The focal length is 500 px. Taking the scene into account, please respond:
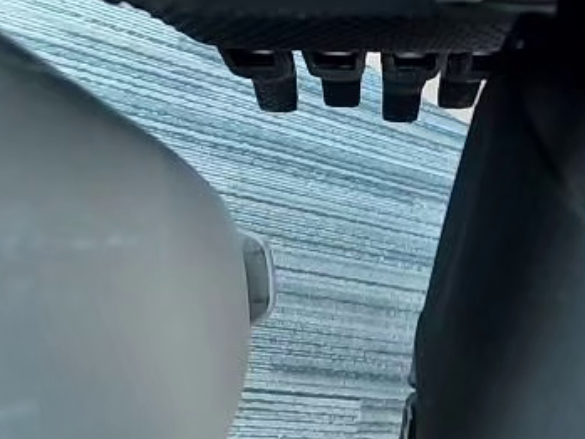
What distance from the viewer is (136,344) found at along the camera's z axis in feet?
0.315

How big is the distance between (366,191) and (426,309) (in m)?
0.479

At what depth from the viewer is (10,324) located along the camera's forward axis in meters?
0.078

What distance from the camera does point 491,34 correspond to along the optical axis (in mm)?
59

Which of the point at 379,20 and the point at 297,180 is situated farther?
the point at 297,180

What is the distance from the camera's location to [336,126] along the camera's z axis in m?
0.547

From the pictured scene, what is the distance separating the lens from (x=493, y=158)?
52 millimetres

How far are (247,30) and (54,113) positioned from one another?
3.7 cm

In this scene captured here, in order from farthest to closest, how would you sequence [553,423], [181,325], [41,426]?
[181,325]
[41,426]
[553,423]

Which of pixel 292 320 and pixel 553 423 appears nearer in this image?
pixel 553 423

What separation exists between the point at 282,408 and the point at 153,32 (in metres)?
0.387

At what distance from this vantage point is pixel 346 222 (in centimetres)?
54.0

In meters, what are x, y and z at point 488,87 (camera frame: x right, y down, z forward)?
(0.024, -0.016, 0.057)

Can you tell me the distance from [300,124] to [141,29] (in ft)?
0.578

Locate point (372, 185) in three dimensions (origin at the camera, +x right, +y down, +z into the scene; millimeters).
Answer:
(90, -39, 552)

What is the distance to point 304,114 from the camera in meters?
0.539

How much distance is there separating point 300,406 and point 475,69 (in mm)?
463

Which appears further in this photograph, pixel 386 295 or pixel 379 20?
pixel 386 295

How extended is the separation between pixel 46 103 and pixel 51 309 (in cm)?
3.3

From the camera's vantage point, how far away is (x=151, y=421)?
0.099 meters

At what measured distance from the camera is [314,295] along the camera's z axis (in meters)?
0.525

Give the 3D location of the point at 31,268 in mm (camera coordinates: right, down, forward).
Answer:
(-37, 7, 81)

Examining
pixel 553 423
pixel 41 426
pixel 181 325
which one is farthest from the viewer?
pixel 181 325
